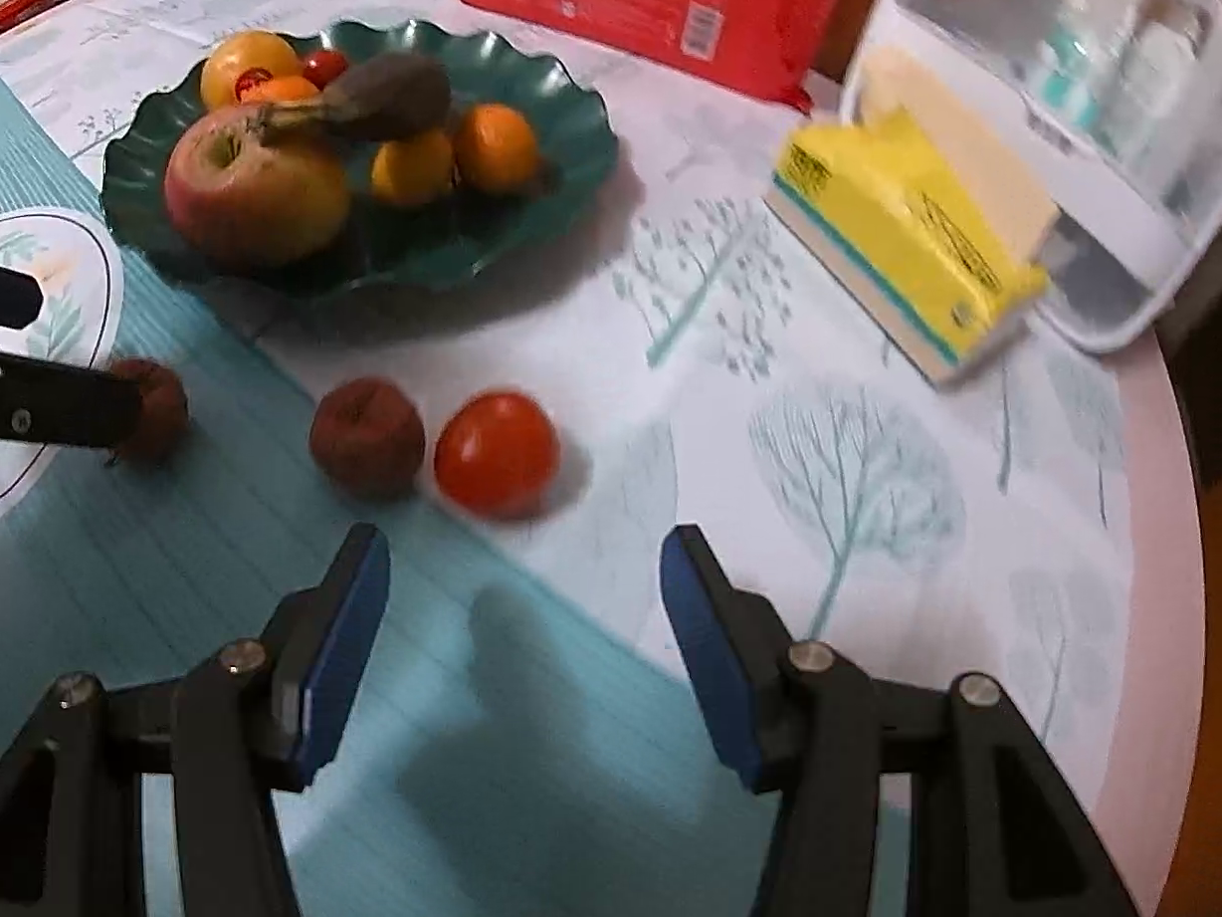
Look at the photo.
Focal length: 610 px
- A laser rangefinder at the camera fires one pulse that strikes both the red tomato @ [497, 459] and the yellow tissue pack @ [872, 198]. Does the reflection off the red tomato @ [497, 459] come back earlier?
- Yes.
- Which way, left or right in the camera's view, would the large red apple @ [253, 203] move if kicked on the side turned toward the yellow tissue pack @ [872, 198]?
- Left.
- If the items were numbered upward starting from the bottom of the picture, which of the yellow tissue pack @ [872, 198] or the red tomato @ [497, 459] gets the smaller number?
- The red tomato.
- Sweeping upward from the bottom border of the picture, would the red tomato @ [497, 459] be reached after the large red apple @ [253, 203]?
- No.
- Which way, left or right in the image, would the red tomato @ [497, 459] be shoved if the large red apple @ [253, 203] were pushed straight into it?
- Right.
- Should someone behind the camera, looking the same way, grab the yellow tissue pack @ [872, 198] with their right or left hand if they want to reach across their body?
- Left.
